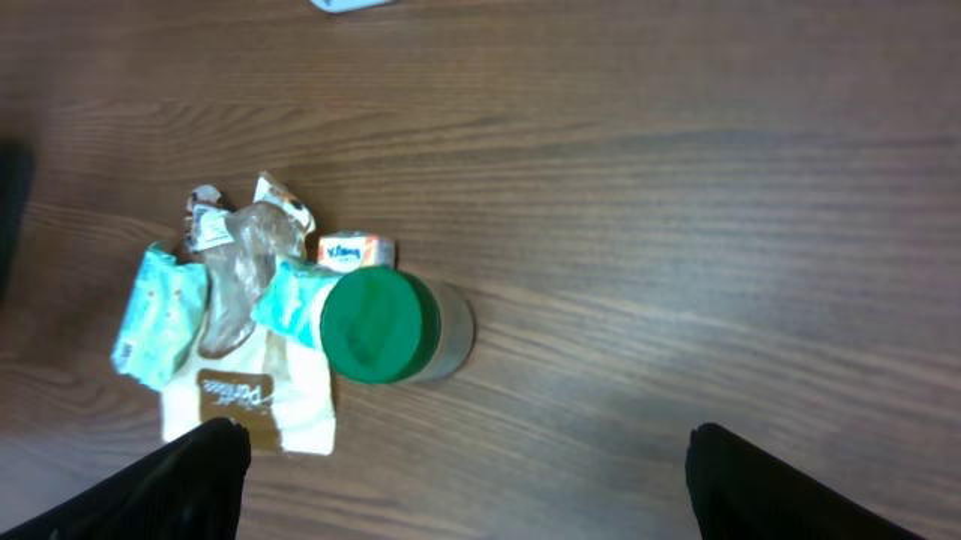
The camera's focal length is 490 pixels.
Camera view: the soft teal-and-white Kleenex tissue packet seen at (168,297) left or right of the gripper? left
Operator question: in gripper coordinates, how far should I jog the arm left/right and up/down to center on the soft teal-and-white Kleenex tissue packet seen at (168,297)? 252 millimeters left, then 115 millimeters down
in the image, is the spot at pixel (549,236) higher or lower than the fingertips higher
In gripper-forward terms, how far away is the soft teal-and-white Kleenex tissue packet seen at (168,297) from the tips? approx. 275 millimeters
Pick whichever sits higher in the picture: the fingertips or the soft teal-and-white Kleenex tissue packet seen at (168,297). the soft teal-and-white Kleenex tissue packet seen at (168,297)
